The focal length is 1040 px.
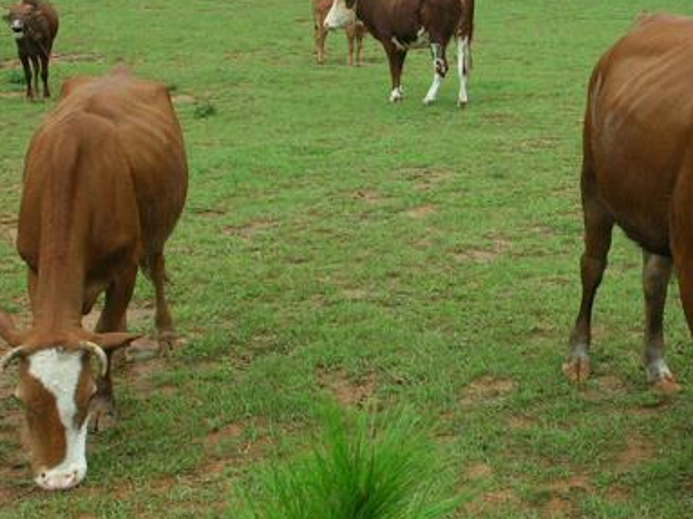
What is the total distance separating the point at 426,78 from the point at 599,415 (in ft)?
41.4

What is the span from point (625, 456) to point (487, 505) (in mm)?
921

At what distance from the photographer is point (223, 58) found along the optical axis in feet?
61.8

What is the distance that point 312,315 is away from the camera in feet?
23.8

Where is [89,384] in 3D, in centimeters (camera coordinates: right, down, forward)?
(-124, 60, 500)

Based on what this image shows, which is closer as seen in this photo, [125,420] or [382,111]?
[125,420]

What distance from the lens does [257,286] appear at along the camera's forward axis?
7.85 m

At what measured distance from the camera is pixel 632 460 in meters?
5.22

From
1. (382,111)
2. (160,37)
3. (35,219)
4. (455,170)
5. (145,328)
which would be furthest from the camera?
(160,37)

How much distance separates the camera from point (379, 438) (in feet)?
5.97

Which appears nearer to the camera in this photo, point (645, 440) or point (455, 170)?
point (645, 440)

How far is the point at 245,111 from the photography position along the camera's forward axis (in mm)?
14550

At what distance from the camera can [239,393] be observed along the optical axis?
6102mm

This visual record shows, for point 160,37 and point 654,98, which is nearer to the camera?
point 654,98

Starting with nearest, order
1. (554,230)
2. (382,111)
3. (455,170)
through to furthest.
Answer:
(554,230) < (455,170) < (382,111)

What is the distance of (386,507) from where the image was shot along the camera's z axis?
69.7 inches

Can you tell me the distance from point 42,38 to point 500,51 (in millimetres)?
8345

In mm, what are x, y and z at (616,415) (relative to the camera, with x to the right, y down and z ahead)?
(1487, 858, 5692)

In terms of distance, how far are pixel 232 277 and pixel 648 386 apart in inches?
134

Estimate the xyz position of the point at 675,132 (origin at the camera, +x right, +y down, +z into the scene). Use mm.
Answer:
(1591, -612, 4977)

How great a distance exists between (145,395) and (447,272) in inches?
109

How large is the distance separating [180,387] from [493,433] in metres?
1.98

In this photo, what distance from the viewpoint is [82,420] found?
502cm
